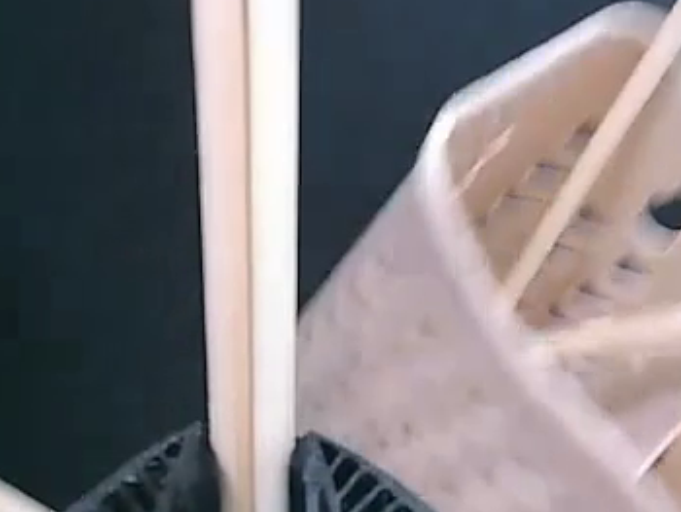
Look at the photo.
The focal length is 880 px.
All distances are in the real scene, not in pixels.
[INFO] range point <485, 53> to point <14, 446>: 23.9 centimetres
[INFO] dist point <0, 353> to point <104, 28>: 12.6 centimetres
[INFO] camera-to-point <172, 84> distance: 32.4 centimetres
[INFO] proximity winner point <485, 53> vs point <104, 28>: point <104, 28>
